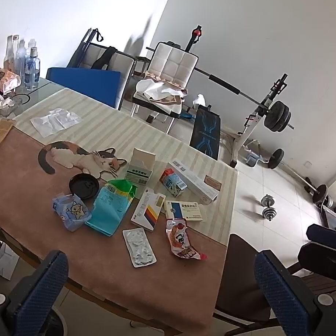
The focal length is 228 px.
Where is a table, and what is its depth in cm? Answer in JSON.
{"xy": [11, 189], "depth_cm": 55.4}
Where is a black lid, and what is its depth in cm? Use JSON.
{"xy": [84, 186], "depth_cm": 64.6}
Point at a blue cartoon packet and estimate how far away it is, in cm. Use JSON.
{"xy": [72, 212], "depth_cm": 56.5}
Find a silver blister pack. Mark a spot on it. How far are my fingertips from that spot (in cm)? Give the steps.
Where the fingertips would meet: pixel (159, 243), depth ≈ 13.1 cm
Silver blister pack: pixel (139, 246), depth ≈ 59.1 cm
Forward = object depth - fingertip depth = 59.1 - 13.1 = 46.0 cm
Right of the fingertips ≈ -5.4 cm
Down from the fingertips ≈ 13.3 cm
Distance = √(forward² + right² + down²) = √(46.0² + (-5.4)² + 13.3²) = 48.2 cm
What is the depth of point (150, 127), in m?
0.96
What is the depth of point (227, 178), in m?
0.92
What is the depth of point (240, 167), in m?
2.39
